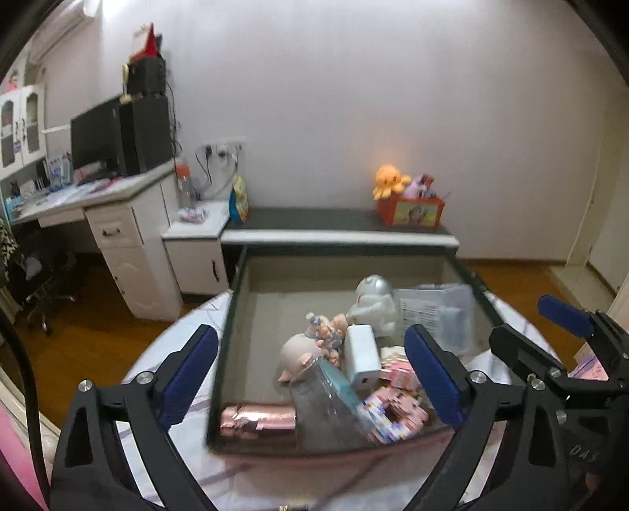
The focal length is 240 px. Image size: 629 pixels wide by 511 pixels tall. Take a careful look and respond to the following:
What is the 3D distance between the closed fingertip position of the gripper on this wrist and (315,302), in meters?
0.151

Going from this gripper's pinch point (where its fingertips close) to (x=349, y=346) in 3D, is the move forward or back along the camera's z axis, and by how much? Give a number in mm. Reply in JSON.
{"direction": "forward", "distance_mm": 60}

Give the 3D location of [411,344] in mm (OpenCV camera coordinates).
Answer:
(48, 40, 101)

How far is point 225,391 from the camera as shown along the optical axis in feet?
0.493

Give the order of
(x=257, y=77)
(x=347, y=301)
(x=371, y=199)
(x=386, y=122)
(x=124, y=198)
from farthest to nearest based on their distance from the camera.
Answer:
1. (x=371, y=199)
2. (x=386, y=122)
3. (x=257, y=77)
4. (x=124, y=198)
5. (x=347, y=301)

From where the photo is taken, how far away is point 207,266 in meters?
1.033

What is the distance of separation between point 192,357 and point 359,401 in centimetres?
12.9

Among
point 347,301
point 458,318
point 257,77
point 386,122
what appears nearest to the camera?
point 458,318

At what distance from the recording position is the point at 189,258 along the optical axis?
100.8 cm

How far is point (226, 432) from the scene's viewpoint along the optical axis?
11.7 cm

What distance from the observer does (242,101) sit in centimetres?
96.3

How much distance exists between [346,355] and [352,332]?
2.1cm

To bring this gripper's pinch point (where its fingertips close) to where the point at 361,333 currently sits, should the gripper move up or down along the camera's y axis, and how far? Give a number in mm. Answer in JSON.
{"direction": "down", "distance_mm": 28}

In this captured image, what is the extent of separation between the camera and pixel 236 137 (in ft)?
3.493

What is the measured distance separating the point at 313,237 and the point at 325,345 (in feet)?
2.772

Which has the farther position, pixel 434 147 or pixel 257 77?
pixel 434 147

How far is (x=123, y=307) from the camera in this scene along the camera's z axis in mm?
1097

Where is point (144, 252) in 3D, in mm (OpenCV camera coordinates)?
(-668, -26, 821)

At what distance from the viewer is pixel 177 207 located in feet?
3.524

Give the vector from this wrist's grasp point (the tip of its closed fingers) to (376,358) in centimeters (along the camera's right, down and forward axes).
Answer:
(5.4, 4.4, 4.5)

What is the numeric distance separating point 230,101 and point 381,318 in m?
1.202

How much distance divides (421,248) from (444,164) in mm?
1185

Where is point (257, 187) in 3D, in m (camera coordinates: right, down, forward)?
(-0.270, -0.379, 1.223)

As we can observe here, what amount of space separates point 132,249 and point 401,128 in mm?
1389

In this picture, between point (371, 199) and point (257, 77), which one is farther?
point (371, 199)

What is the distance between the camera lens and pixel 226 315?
19.2 cm
